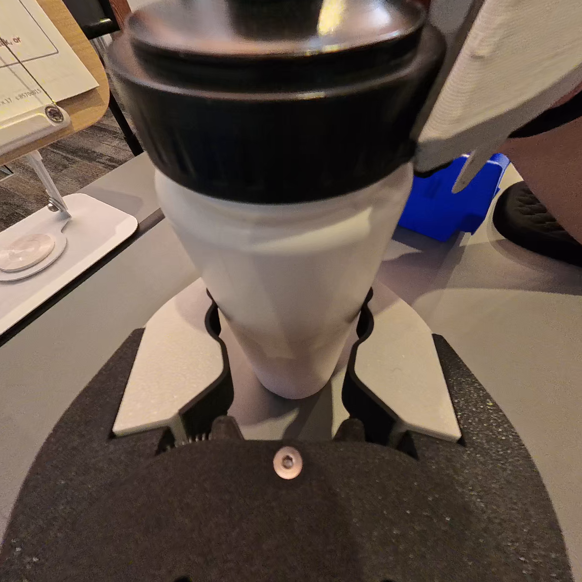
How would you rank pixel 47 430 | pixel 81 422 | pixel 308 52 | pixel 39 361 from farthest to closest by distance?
pixel 39 361, pixel 47 430, pixel 81 422, pixel 308 52

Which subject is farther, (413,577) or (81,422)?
(81,422)

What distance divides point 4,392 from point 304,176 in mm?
329

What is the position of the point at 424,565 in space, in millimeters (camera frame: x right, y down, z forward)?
(21, 43, 38)

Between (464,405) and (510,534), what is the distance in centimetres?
2.6

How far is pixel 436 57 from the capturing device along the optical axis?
0.040 metres

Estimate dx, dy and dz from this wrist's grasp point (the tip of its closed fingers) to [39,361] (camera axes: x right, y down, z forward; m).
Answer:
(-0.238, 0.074, 0.088)

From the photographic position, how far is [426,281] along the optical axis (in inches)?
10.36

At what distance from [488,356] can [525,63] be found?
0.800 ft

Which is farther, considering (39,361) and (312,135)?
(39,361)

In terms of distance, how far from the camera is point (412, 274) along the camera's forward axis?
0.269 m

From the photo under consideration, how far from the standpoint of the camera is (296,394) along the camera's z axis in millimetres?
166

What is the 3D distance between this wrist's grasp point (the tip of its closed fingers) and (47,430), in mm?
237

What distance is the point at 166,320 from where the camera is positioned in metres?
0.091

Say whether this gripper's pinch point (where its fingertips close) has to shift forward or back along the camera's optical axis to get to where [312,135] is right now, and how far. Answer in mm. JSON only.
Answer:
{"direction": "back", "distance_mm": 105}

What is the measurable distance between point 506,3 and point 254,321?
0.086 m

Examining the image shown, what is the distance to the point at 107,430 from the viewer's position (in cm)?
5.8

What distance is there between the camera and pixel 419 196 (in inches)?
10.28

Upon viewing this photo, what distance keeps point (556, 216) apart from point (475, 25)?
0.300 meters

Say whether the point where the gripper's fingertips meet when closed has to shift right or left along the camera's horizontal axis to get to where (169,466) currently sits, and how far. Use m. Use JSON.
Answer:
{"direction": "left", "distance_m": 0.023}

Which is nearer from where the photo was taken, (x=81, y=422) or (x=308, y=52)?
(x=308, y=52)

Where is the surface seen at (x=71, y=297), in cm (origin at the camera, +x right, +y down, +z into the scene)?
(-24.5, 0.7, 27.3)

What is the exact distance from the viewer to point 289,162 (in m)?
0.042

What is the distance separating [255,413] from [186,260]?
0.194 m

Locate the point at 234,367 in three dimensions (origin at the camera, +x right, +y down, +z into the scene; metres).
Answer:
(-0.051, 0.069, 0.220)

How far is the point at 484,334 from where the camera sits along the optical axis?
0.745ft

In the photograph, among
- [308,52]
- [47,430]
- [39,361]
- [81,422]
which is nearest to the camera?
[308,52]
